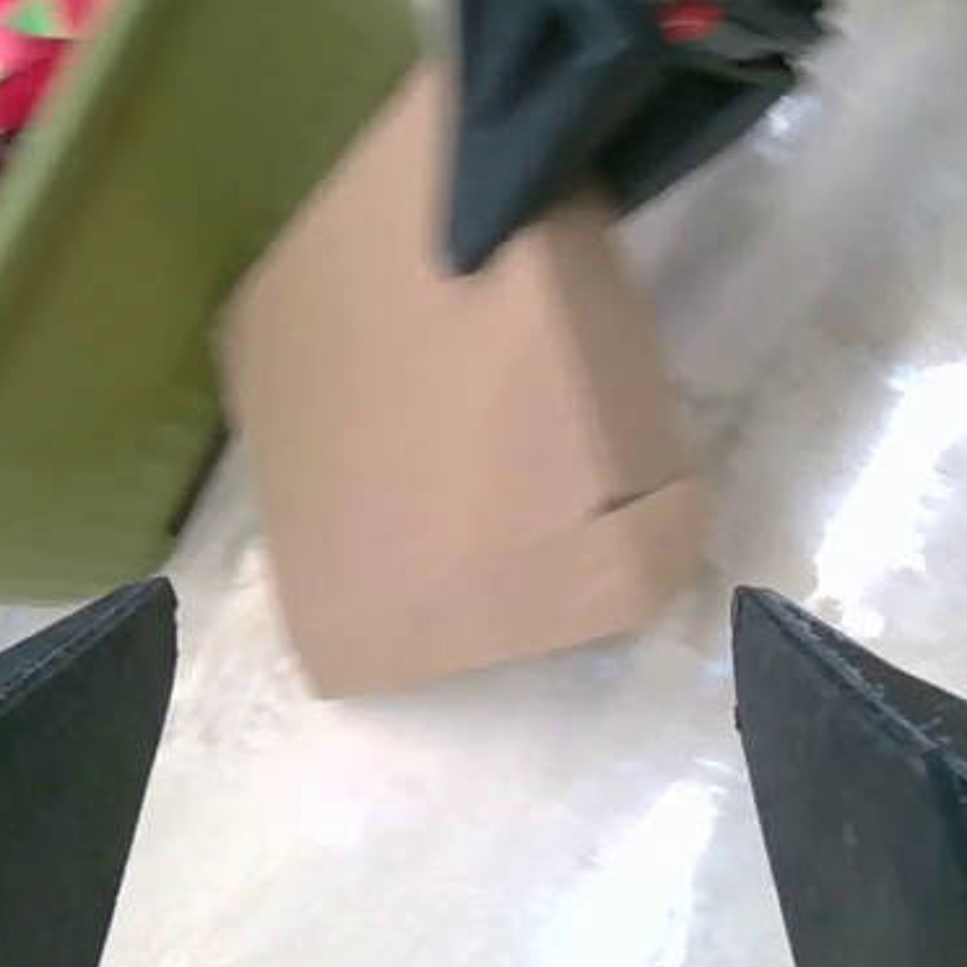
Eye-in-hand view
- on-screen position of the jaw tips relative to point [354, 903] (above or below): above
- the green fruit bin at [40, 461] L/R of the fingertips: left
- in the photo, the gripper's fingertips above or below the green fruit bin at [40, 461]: below
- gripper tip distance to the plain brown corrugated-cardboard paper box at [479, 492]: 12.9 centimetres
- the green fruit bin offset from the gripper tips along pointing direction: 16.0 centimetres
